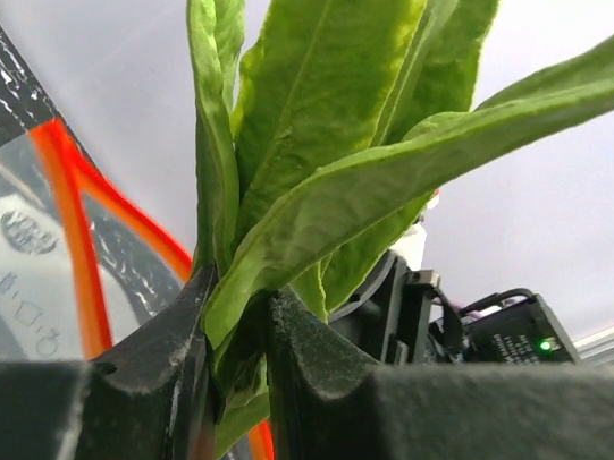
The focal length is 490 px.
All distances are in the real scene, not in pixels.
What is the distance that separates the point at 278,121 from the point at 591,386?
0.102 m

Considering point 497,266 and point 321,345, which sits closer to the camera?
point 321,345

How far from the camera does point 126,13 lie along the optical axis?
2.387 feet

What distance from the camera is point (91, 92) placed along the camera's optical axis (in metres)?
0.763

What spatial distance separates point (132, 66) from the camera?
74.9 cm

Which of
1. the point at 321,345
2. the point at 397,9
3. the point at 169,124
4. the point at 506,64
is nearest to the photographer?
the point at 321,345

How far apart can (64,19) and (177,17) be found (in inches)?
7.48

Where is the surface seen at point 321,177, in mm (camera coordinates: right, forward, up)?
(3, 114, 12)

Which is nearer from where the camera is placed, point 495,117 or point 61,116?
point 495,117

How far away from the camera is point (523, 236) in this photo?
31.30 inches

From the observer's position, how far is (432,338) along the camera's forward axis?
31.4cm

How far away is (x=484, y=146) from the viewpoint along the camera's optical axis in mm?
109

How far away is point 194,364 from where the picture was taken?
0.080 meters

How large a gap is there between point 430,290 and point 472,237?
541mm

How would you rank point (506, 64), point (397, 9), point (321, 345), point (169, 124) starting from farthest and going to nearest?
point (169, 124) > point (506, 64) > point (397, 9) > point (321, 345)

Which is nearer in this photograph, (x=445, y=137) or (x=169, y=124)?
(x=445, y=137)

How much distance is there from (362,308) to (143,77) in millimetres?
631

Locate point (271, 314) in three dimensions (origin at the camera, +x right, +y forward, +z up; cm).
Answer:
(-0.8, 10.8, -1.9)

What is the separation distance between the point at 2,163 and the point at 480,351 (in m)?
0.547

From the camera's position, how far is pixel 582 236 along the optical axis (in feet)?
2.595

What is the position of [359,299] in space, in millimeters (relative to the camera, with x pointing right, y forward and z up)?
(27, 267, -37)

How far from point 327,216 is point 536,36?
70.2cm

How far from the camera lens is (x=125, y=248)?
70.8cm
